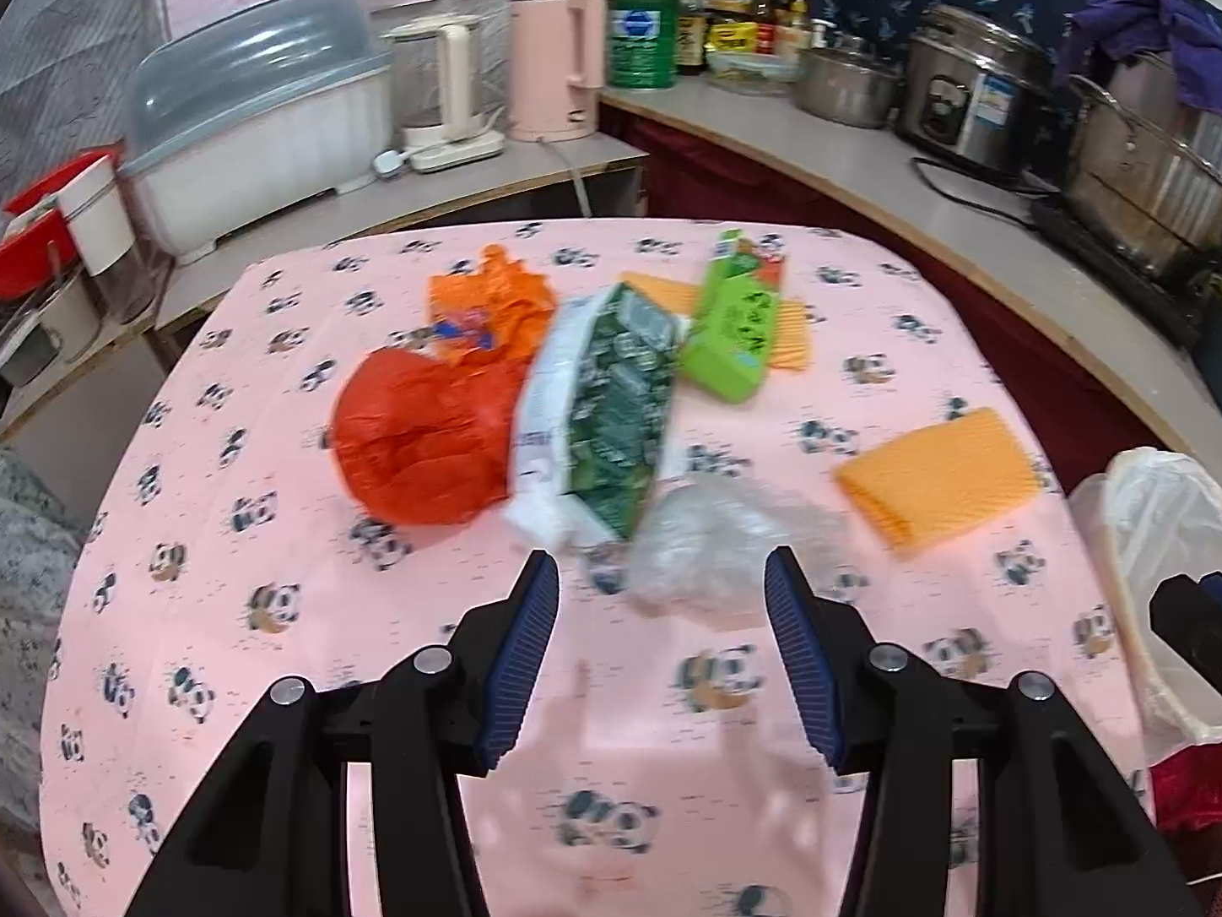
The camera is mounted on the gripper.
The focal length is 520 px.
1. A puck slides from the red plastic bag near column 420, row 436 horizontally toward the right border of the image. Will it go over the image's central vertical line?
Yes
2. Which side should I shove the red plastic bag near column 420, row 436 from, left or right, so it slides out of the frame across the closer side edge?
Right
